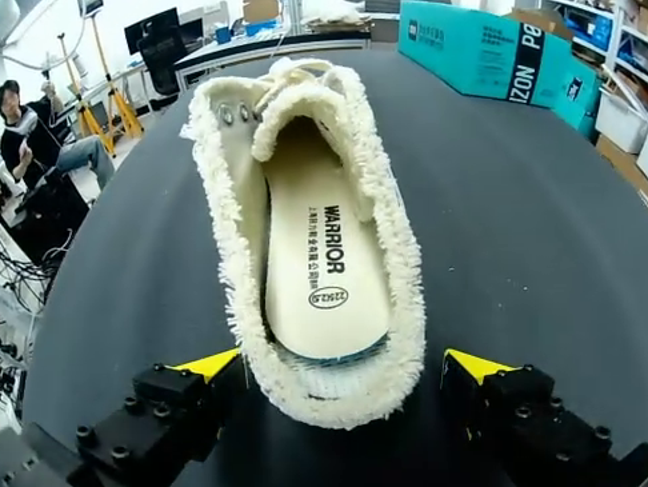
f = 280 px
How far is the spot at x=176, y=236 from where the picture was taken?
189 millimeters

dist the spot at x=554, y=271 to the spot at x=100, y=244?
363 millimeters

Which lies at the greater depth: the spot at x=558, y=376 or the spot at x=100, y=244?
the spot at x=100, y=244

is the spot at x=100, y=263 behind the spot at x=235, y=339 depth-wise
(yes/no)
yes

